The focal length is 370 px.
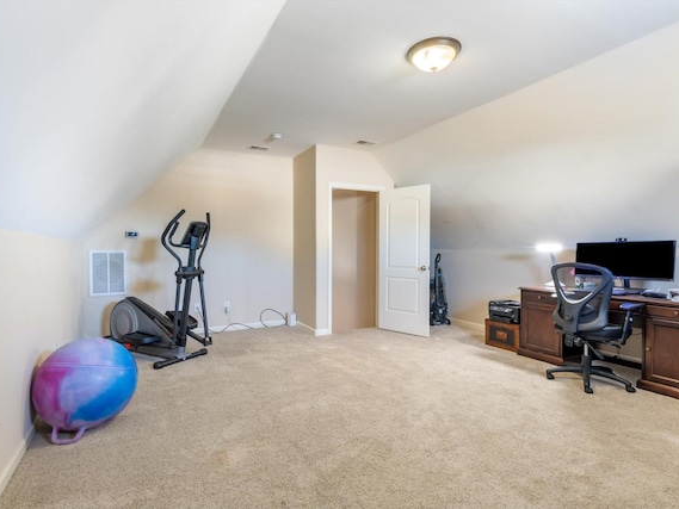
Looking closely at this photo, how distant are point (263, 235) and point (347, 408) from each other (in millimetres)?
3220

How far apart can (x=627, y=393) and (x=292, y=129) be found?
12.7 ft

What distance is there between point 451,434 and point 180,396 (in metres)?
1.93

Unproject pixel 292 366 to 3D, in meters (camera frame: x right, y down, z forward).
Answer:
(-0.44, 1.06, 3.47)

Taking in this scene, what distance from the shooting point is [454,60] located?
2674 mm

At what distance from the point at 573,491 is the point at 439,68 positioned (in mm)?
2568

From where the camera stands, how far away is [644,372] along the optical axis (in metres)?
3.01

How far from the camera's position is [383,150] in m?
4.93

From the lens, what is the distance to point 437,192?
497cm

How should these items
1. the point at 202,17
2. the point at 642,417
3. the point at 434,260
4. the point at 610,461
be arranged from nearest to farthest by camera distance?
the point at 202,17, the point at 610,461, the point at 642,417, the point at 434,260

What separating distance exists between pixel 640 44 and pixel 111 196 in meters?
3.92

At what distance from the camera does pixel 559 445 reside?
211 cm

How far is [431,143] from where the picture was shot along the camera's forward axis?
4.31 meters

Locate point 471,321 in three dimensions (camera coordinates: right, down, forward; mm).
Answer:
(1869, 946, 5289)

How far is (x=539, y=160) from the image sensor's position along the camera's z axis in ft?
11.9

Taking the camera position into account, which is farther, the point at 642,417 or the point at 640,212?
the point at 640,212

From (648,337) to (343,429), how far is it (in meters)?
2.57

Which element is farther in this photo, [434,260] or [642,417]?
[434,260]

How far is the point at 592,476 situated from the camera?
1.83 metres

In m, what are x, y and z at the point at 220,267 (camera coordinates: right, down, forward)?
(-1.62, 0.18, 4.95)

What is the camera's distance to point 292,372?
10.8 feet

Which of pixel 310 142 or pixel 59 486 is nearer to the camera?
pixel 59 486

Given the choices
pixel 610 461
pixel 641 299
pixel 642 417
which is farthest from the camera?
pixel 641 299
